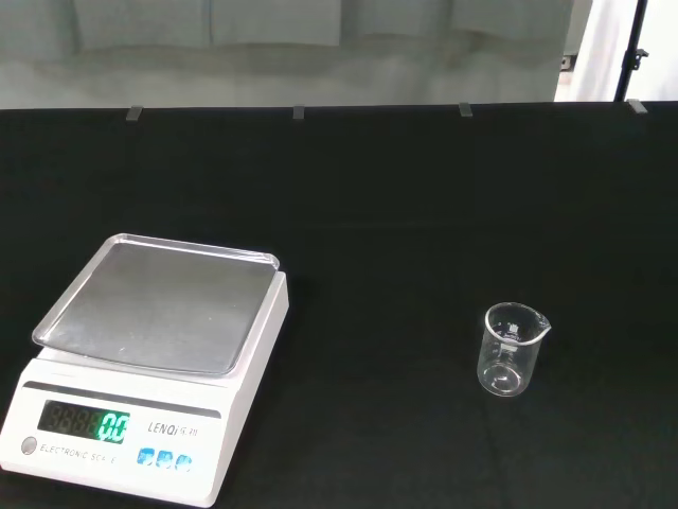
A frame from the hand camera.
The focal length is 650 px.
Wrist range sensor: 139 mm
Need the camera-distance difference: the surface at (167,140) minus the surface at (501,274). In m, please.
=> 0.225 metres
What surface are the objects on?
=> They are on a flat surface with a black covering.
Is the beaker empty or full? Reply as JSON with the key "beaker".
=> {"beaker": "empty"}
Could you check which is nearer to the camera, the surface at (168,17) or the scale located at (148,366)?
=> The scale located at (148,366)
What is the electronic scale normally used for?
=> It is used for weighing things.
From this vantage point, how far off is the surface at (400,418) (m)?
=> 0.595 metres
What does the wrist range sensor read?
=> The wrist range sensor reads 139 mm.
